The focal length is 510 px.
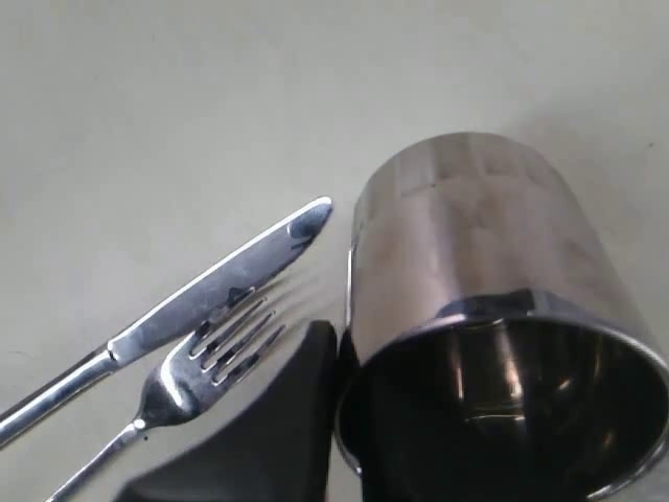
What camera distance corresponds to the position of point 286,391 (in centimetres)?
8.4

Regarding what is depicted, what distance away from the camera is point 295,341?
0.20 metres

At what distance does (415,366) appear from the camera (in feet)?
0.48

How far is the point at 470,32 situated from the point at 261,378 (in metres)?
0.15

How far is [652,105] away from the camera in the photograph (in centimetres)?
18.7

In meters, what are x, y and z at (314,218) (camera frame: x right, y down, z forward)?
(-0.007, -0.005, 0.195)

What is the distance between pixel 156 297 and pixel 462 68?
145mm

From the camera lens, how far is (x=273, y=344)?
19.6 cm

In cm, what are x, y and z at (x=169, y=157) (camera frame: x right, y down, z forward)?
(-6.3, -2.8, 20.0)

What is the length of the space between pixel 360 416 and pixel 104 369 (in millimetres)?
146

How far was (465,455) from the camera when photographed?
0.216ft

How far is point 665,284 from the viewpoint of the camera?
186 mm

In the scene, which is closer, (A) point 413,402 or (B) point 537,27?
(A) point 413,402

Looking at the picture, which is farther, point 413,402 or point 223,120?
point 223,120

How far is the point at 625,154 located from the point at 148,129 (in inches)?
6.99

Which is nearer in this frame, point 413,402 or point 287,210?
point 413,402

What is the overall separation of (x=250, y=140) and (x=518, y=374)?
124 millimetres

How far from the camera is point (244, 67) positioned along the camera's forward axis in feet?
0.65

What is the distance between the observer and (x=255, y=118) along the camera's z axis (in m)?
0.20

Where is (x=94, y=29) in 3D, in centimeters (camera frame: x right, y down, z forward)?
(-9.3, -7.8, 20.3)
